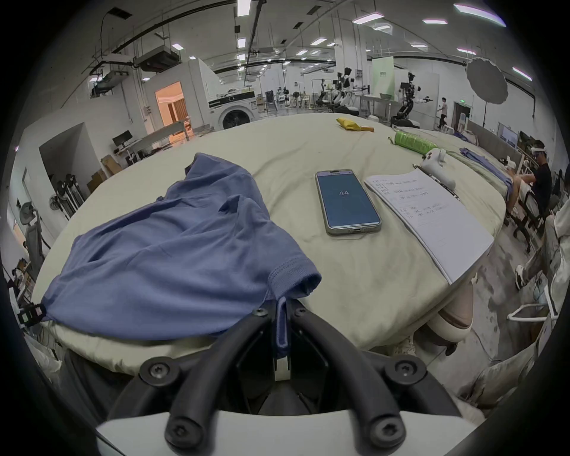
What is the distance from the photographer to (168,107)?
4.670m

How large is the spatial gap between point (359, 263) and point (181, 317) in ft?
0.714

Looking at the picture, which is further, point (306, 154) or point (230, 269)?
point (306, 154)

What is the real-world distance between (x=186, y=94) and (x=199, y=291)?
750.2 centimetres

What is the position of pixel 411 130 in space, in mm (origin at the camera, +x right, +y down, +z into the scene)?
(1238, -965, 1164)

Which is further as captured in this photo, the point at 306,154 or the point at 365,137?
the point at 365,137

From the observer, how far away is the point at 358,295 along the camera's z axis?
0.466 ft

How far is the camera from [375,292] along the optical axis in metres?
0.140

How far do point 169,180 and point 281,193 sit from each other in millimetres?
366

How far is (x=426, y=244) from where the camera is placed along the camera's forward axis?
16.1cm

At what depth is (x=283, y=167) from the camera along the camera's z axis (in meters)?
0.342

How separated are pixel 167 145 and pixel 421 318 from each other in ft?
24.225

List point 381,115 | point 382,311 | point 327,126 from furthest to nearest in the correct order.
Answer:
point 381,115 > point 327,126 > point 382,311

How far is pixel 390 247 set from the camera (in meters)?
0.173

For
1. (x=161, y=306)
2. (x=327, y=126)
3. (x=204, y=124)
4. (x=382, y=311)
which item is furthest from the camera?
(x=204, y=124)

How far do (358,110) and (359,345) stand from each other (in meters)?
5.362

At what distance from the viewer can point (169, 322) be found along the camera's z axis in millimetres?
157

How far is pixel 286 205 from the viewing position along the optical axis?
25.0 centimetres

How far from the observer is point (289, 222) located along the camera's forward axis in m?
0.225

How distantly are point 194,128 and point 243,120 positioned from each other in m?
5.300

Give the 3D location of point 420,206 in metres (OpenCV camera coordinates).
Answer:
(0.209, -0.034, 0.206)

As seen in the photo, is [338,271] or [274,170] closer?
[338,271]

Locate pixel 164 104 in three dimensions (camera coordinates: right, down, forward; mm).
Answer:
(-4912, -5039, 4391)
